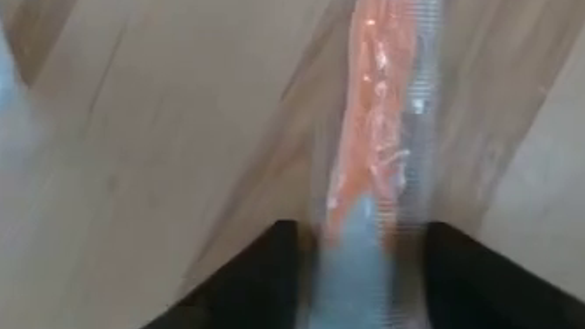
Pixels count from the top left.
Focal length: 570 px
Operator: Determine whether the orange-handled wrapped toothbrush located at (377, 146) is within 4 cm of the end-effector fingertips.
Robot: Yep.
